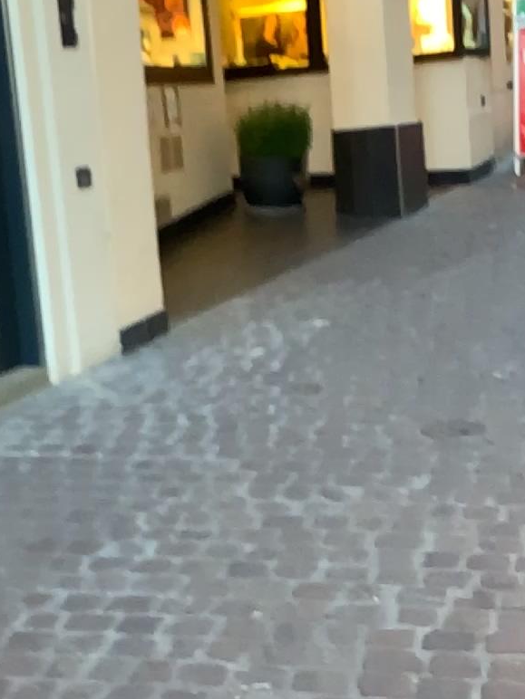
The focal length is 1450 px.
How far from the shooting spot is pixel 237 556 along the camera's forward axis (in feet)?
11.1

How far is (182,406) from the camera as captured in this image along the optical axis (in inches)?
179

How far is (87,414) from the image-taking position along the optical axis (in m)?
4.57

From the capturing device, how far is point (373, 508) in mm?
3627

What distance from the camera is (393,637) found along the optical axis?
2911mm

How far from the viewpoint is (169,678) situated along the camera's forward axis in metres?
2.78
